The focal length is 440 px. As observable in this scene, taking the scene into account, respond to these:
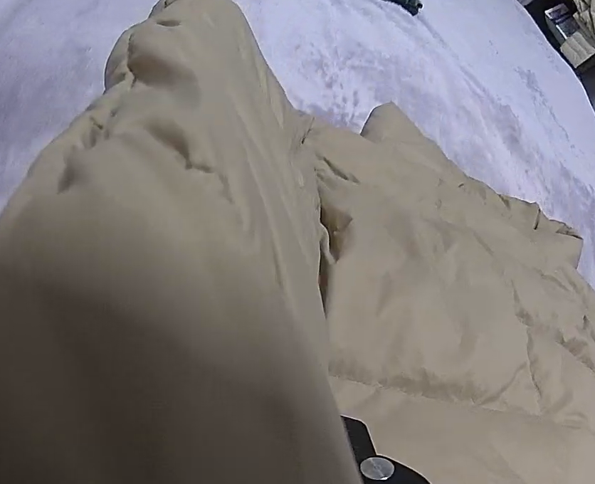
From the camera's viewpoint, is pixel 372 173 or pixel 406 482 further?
pixel 372 173

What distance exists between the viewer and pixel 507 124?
53.8cm

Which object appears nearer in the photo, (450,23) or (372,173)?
(372,173)

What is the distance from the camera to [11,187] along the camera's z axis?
0.193 m

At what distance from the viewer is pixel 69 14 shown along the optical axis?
25.4cm

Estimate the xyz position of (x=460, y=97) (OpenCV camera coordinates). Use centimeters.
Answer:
(20.4, -17.9, 50.2)

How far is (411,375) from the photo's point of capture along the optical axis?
182 mm

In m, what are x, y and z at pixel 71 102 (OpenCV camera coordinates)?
(-0.133, -0.086, 0.230)

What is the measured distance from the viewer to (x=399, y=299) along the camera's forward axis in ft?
0.649

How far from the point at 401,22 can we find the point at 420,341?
1.642 feet

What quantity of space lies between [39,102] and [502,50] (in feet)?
2.882

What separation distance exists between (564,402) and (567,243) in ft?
0.497

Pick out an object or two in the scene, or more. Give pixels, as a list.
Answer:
- beige quilted jacket [472,298]

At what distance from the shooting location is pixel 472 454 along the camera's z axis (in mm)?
173

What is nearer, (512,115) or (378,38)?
(378,38)

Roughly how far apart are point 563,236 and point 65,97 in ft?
1.273

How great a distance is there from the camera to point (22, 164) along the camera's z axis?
202mm

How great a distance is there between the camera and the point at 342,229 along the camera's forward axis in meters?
0.209
